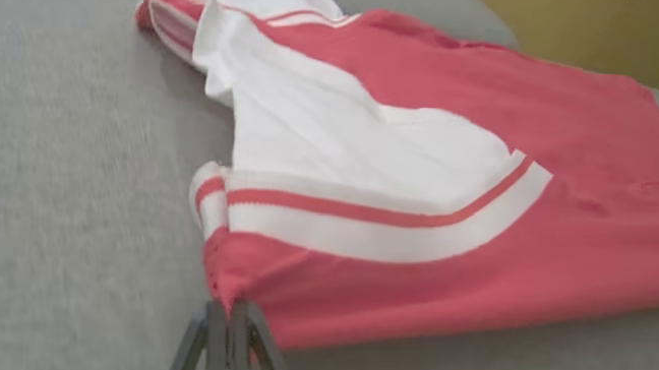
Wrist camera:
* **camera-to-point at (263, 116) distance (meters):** 0.19
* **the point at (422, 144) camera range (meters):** 0.22
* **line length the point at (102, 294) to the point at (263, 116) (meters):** 0.09
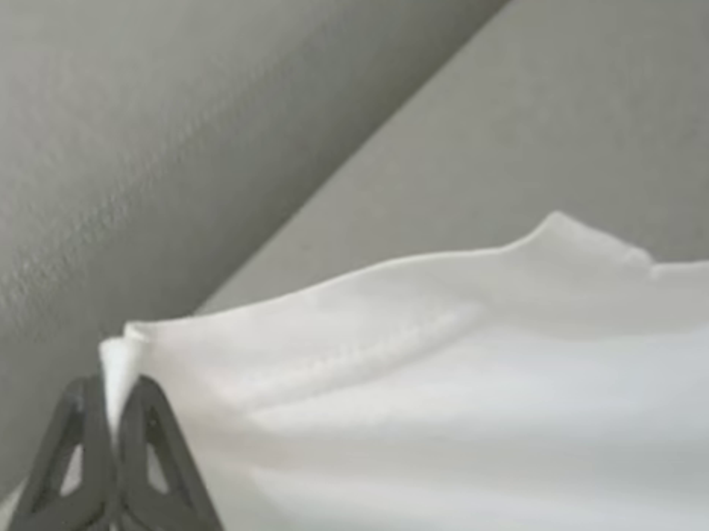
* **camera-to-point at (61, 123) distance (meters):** 0.36
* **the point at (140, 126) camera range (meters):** 0.37
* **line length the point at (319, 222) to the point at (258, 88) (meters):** 0.14
